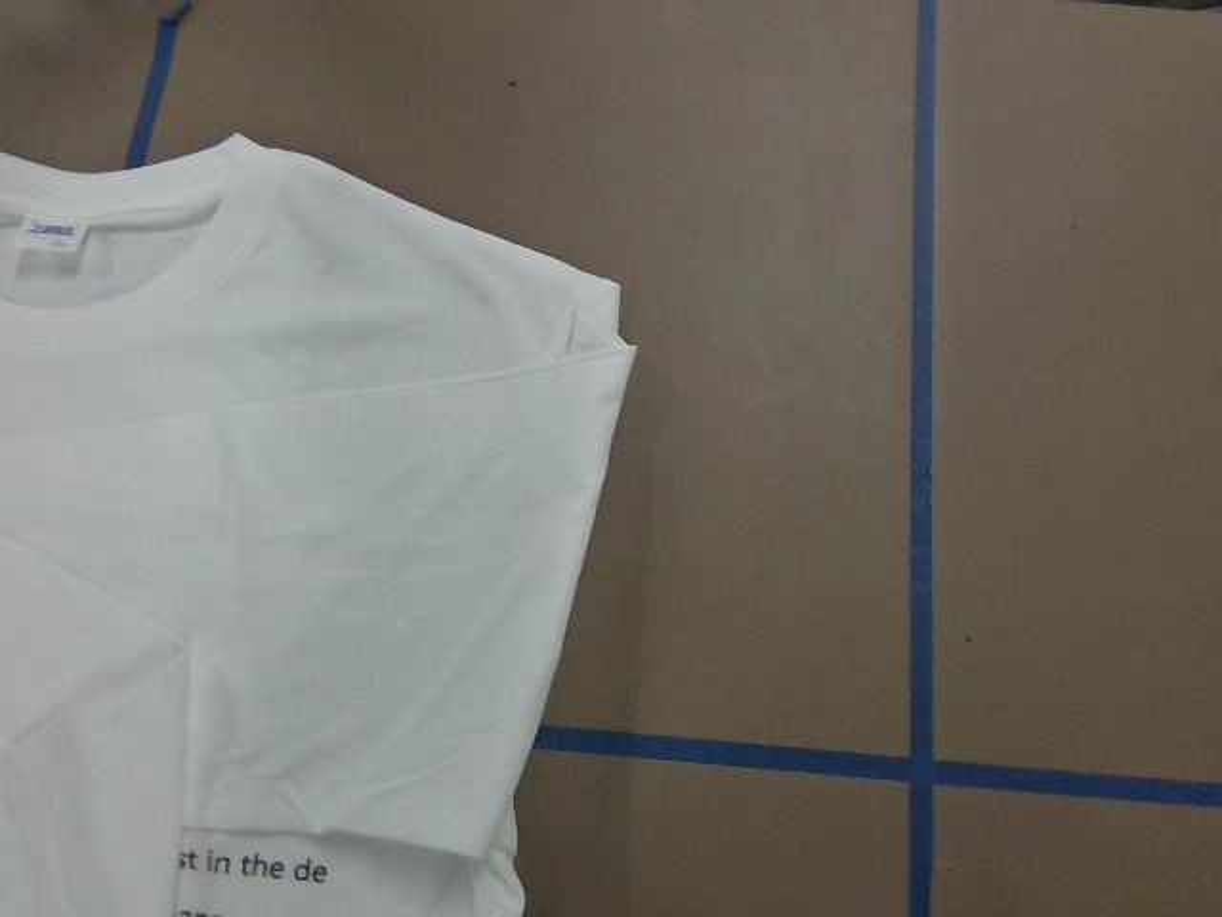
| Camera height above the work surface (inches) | 15.7 |
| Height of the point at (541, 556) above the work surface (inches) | 0.6 |
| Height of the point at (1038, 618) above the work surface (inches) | 0.0 |
